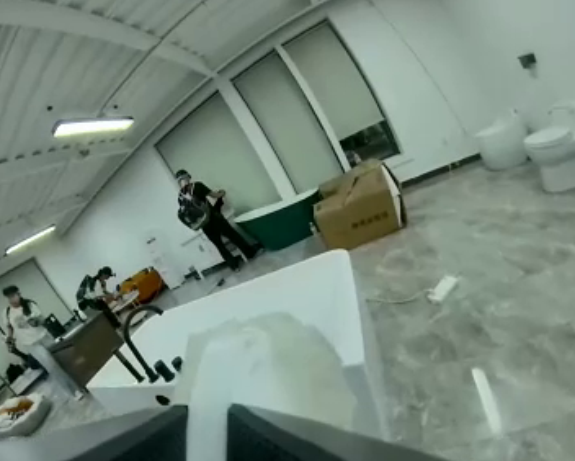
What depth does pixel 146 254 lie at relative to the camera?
467.1 cm

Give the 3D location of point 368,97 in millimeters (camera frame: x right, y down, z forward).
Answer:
(1178, -1847, 3472)

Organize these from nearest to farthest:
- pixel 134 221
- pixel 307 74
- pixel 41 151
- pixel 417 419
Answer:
pixel 417 419
pixel 41 151
pixel 307 74
pixel 134 221

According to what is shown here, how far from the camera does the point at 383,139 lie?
11.872 feet

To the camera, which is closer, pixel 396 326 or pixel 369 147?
pixel 396 326

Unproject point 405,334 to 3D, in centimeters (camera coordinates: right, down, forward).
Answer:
(66.0, 51.6, 126.1)

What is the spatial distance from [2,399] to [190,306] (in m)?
5.488

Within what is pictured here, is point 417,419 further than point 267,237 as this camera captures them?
No

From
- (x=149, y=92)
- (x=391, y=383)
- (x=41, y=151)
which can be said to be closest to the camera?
(x=391, y=383)

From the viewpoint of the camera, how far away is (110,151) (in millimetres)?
3307

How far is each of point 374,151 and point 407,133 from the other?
1.680 ft

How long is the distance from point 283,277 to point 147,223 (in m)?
4.185

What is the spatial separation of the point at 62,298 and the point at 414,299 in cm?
701.0

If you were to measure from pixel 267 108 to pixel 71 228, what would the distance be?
5471mm

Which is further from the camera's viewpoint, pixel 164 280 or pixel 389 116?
pixel 164 280

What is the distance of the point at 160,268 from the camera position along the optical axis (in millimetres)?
4474

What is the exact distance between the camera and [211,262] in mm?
4003

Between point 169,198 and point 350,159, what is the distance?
3106mm

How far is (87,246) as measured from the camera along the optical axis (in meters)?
4.849

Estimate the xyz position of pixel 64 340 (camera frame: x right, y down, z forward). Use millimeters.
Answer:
(-2055, 978, 1519)

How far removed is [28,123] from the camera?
5.331 feet

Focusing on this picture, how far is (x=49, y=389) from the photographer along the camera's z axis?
217.1 cm

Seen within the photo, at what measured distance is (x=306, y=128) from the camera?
3750 mm
